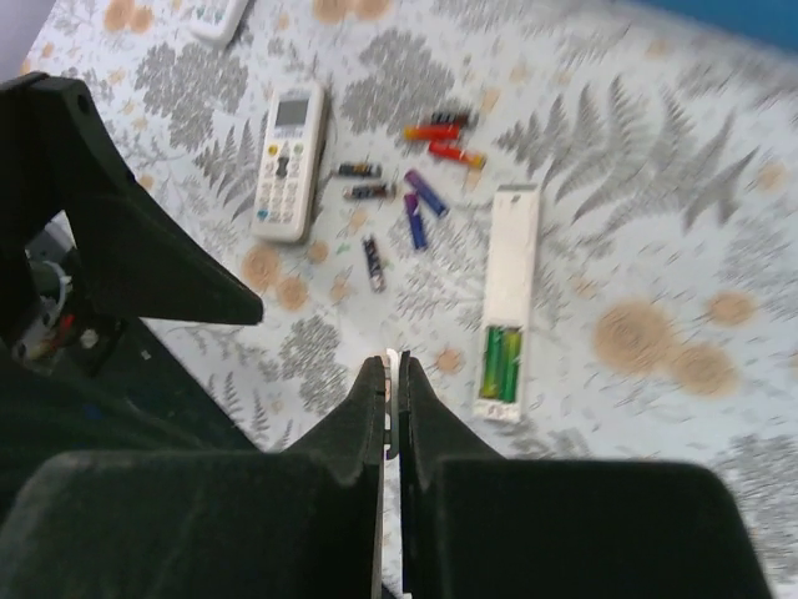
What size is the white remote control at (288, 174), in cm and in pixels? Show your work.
Actual span ≈ 13.0 cm
Opposite edges: (278, 241), (302, 83)
Apparent span = √((302 − 278)² + (241 − 83)²) = 160 px
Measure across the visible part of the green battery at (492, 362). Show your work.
Actual span ≈ 4.4 cm
Opposite edges: (490, 397), (496, 327)
Apparent span = √((496 − 490)² + (397 − 327)²) = 70 px
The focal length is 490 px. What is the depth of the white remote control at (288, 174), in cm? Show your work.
Distance from the camera = focal length × actual span ÷ apparent span = 490 × 13.0 ÷ 160 = 39.8 cm
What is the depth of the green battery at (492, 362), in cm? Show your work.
Distance from the camera = focal length × actual span ÷ apparent span = 490 × 4.4 ÷ 70 = 30.8 cm
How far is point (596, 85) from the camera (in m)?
0.33
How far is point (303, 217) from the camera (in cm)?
38.2
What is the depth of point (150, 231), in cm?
20.3
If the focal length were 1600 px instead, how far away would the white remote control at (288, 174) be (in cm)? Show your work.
Distance from the camera = focal length × actual span ÷ apparent span = 1600 × 13.0 ÷ 160 = 130.0 cm
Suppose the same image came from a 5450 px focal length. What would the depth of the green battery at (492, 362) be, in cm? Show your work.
Distance from the camera = focal length × actual span ÷ apparent span = 5450 × 4.4 ÷ 70 = 342.6 cm
